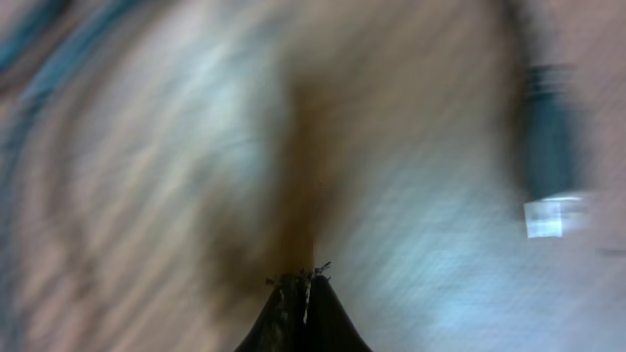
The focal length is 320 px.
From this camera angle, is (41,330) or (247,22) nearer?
(247,22)

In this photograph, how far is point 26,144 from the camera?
0.307 ft

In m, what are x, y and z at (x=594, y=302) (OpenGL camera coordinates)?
(0.095, -0.043, -0.105)

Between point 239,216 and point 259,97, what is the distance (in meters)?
0.04

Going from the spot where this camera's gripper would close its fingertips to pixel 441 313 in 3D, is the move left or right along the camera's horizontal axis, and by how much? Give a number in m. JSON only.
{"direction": "right", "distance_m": 0.045}

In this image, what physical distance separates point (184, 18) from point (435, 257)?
4.04 inches

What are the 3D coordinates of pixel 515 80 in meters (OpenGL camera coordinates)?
(0.058, 0.026, -0.088)

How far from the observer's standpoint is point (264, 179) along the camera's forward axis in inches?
3.77

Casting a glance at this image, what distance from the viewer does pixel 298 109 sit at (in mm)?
90

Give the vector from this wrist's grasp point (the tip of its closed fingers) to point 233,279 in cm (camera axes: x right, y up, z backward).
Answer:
(-2.5, 0.0, -0.9)

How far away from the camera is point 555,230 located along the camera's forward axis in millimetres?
99

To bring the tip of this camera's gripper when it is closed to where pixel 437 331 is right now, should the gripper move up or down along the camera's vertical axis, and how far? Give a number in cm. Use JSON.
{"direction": "down", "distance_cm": 1.9}

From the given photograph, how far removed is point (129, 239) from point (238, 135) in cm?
5.0

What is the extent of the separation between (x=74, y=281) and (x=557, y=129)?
0.16 metres

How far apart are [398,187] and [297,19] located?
56 mm

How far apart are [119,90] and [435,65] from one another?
0.292ft

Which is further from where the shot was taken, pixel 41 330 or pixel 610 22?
pixel 41 330

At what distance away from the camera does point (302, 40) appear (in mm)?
86

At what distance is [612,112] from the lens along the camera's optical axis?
90 millimetres

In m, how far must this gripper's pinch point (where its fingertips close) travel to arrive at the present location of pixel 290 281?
0.01

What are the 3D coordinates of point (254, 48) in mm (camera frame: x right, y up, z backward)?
(-15, 35, -86)

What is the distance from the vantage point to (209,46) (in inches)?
3.40

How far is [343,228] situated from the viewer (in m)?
0.10

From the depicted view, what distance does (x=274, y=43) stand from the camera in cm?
8.6
